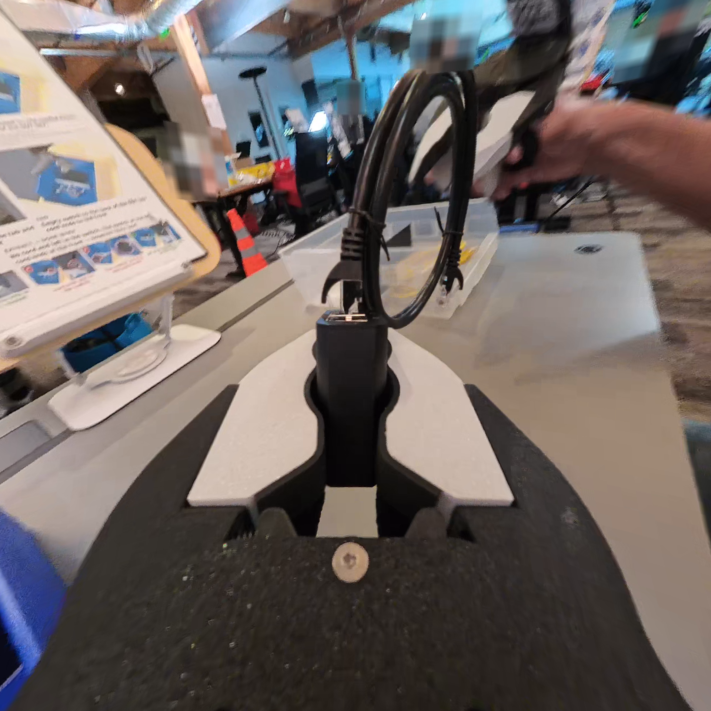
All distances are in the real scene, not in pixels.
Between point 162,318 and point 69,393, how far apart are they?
172 millimetres

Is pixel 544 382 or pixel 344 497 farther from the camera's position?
pixel 544 382

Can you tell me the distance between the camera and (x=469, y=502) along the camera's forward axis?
0.062 meters

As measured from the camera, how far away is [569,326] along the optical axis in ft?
1.126

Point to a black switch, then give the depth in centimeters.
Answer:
[351, 384], 8.6 centimeters

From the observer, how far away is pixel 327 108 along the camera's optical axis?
2.200 meters

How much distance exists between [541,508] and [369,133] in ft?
12.764

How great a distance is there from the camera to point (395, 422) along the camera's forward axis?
0.080 metres

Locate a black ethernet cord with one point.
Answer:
(415, 184)

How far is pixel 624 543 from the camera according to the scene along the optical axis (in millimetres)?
175

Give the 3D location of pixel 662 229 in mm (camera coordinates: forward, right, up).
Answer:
(1979, 2035, 837)

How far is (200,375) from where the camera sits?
42.8cm

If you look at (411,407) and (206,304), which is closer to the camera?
(411,407)

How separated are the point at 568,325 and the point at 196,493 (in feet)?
1.314

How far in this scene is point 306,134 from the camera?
2417 mm

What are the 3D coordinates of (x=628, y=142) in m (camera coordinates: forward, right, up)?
(0.265, 0.243, 0.190)

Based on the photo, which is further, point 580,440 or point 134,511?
point 580,440

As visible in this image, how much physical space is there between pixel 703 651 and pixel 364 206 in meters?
0.247

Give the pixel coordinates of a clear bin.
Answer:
[423, 261]

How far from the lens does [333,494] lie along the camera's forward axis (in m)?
0.239
